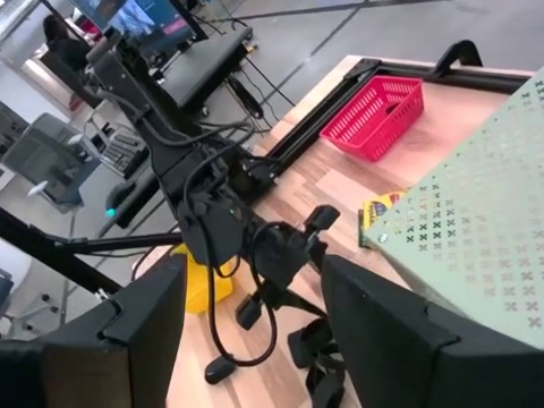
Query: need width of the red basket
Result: 16.1cm
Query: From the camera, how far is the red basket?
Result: 58.8cm
